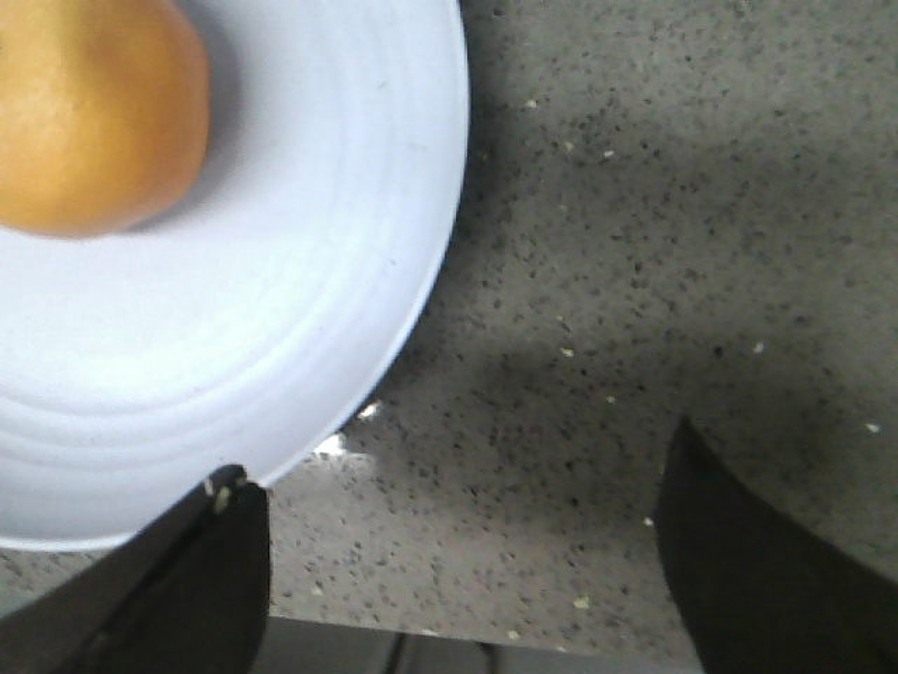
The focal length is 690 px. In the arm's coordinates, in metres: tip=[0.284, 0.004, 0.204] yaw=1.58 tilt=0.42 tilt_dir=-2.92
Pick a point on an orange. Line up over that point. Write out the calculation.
Orange: at (104, 77)
Spot straight below the gripper: (487, 443)
Error right in the image ≈ -0.081 m
Error up in the image ≈ 0.091 m
Image right, in the arm's axes = (cos(yaw), sin(yaw)) = (cos(1.58), sin(1.58)) = (-0.009, 1.000)
Image up, in the arm's axes = (-sin(yaw), cos(yaw)) = (-1.000, -0.009)
Move = error right × image right + error up × image up = -0.081 × (-0.009, 1.000) + 0.091 × (-1.000, -0.009) = (-0.090, -0.082) m
Target = tip + move = (0.284, 0.004) + (-0.090, -0.082) = (0.194, -0.078) m
Length of the move = √((-0.090)² + (-0.082)²) = 0.122 m
Lined up already (within 0.02 m)? 0.122 ≥ 0.02, so no
